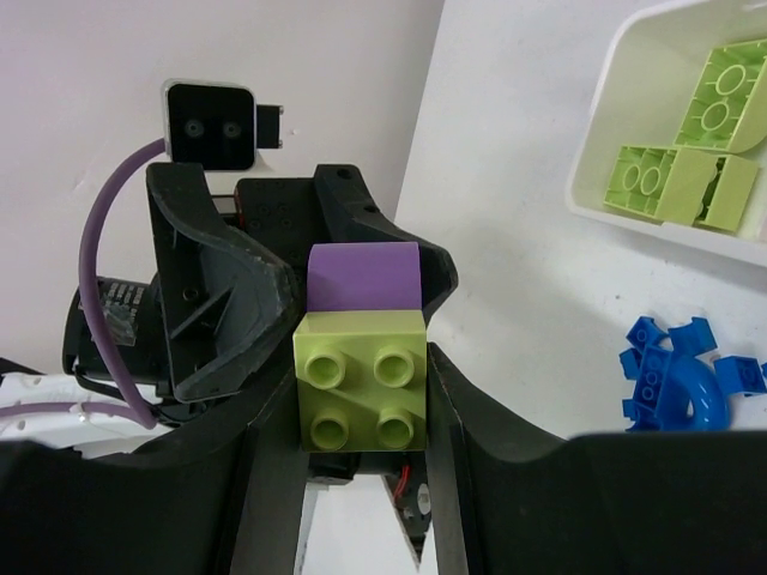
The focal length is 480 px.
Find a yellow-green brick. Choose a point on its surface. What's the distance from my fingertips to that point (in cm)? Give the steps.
Where the fingertips would meet: pixel (369, 352), depth ≈ 14.9 cm
Yellow-green brick: pixel (361, 359), depth ≈ 11.4 cm
Forward = object depth - fingertip depth = 11.4 - 14.9 = -3.5 cm
Right of the fingertips ≈ -0.1 cm
Down from the fingertips ≈ -0.3 cm
Distance = √(forward² + right² + down²) = √((-3.5)² + (-0.1)² + (-0.3)²) = 3.5 cm
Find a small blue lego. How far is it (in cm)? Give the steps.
Pixel: (645, 334)
Edge pixels: (632, 345), (655, 324)
Size in the image = √((655 - 632)² + (345 - 324)²) = 31 px
Actual size ≈ 1.7 cm
Depth = focal length × actual size / size in the image = 480 × 1.7 / 31 = 26.3 cm
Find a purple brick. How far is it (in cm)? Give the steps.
Pixel: (352, 276)
Edge pixels: (307, 277), (420, 275)
Size in the image = √((420 - 307)² + (277 - 275)²) = 113 px
Actual size ≈ 3.1 cm
Depth = focal length × actual size / size in the image = 480 × 3.1 / 113 = 13.2 cm
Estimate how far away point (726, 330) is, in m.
0.22
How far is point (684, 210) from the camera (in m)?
0.21
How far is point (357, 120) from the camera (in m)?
0.72
